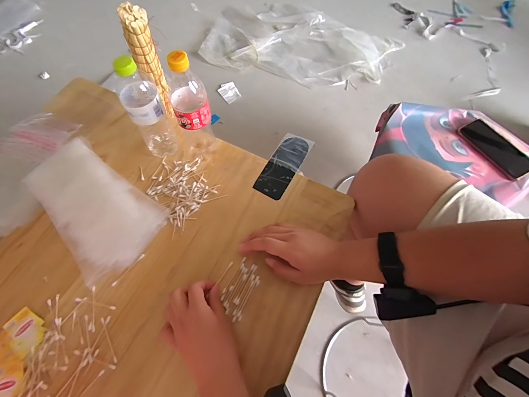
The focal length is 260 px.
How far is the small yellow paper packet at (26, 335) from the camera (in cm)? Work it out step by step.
Edges: (39, 316), (11, 350)
Physical span ≈ 7.2 cm
Span in the image = √((39 - 11)² + (350 - 316)²) = 44 px
Depth = focal length × physical span / span in the image = 260 × 7.2 / 44 = 42.5 cm
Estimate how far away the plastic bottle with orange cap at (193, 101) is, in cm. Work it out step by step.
Edges: (175, 50), (203, 153)
Physical span ≈ 19.5 cm
Span in the image = √((203 - 175)² + (153 - 50)²) = 107 px
Depth = focal length × physical span / span in the image = 260 × 19.5 / 107 = 47.4 cm
